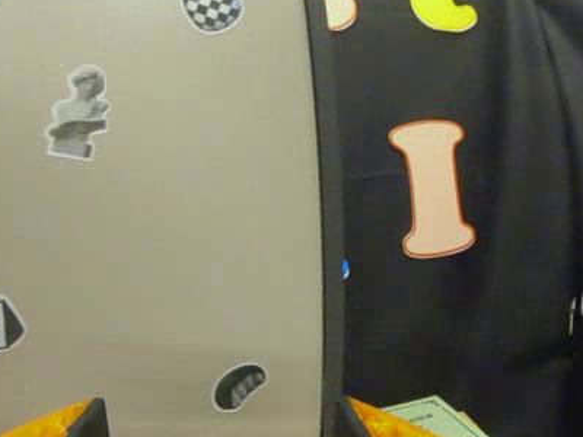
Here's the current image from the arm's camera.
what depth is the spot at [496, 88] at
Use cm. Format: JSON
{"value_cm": 94.6}
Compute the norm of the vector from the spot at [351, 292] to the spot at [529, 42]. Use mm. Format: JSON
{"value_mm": 773}
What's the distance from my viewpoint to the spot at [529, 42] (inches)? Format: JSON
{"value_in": 36.4}
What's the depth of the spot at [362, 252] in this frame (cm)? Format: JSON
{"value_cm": 87.8}
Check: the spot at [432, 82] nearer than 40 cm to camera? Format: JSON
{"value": false}
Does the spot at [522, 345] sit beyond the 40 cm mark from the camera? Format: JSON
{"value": true}
